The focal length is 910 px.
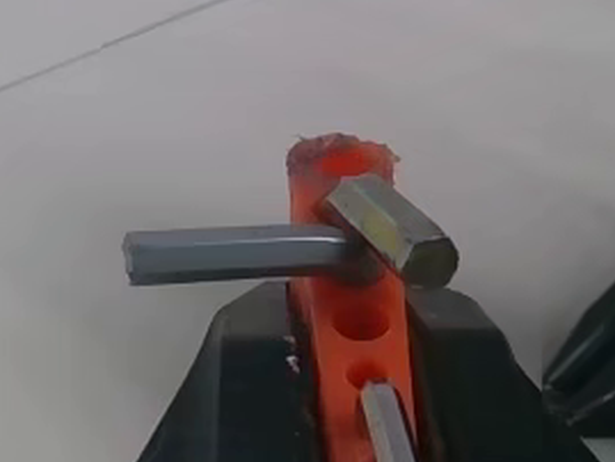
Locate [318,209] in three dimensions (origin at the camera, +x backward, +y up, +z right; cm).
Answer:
(-8.2, 0.2, 0.1)

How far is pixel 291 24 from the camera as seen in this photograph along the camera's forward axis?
0.961 feet

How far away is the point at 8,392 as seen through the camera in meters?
0.154

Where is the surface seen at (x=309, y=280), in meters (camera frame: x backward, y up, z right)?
(-0.079, -0.004, 0.000)

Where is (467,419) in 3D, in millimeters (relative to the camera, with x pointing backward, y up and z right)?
(-70, -15, 12)

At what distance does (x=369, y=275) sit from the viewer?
0.259 ft

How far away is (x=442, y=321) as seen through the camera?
0.082 metres

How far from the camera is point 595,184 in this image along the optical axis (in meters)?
0.240

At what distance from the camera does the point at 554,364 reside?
0.165 m

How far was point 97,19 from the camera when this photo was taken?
277 millimetres

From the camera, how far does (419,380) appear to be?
7.5 centimetres

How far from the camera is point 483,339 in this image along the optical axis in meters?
0.080
